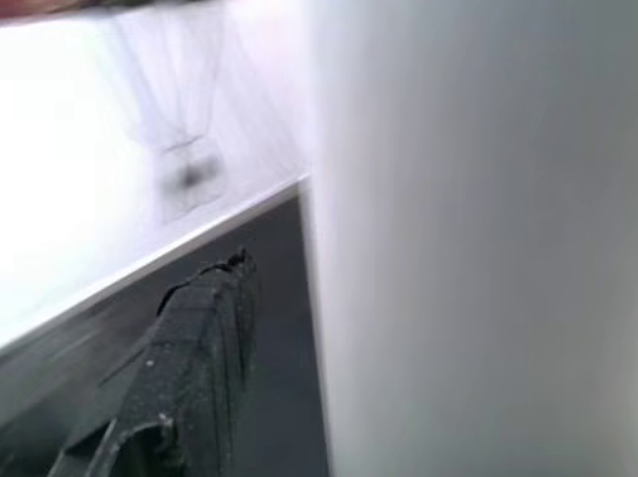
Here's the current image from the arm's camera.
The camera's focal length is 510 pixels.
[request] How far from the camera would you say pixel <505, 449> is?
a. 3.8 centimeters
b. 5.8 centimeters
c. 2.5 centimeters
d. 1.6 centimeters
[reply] b
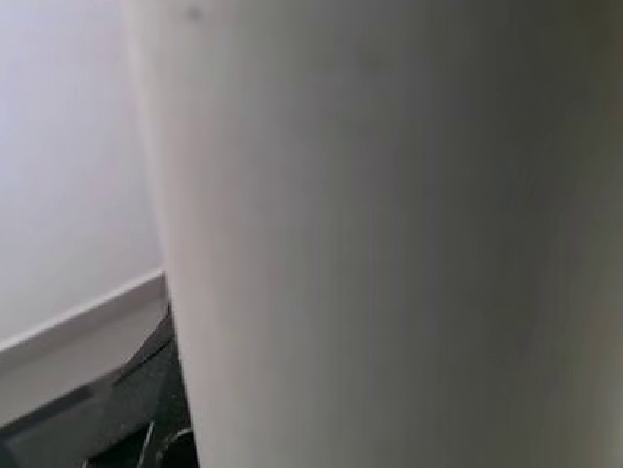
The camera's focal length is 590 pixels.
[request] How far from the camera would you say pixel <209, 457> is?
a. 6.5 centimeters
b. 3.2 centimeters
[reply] a
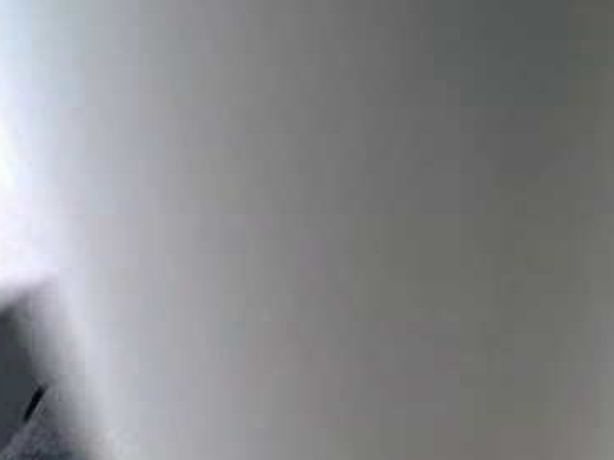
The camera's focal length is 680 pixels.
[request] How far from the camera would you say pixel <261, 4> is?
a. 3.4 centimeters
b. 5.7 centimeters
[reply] b
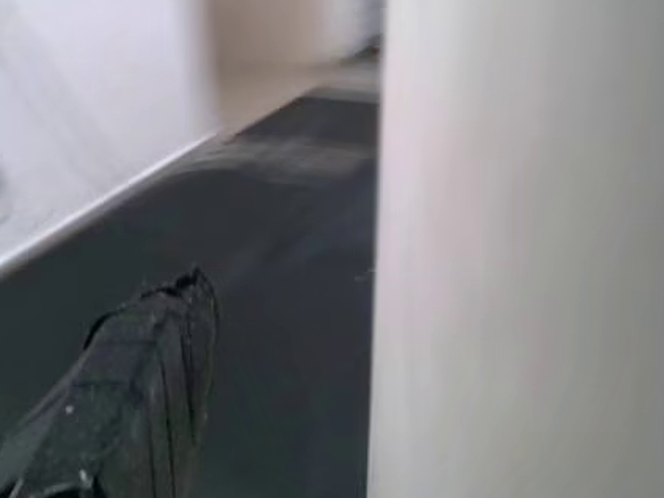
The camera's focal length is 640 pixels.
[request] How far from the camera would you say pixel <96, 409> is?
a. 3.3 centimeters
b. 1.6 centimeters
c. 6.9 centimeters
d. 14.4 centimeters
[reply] c
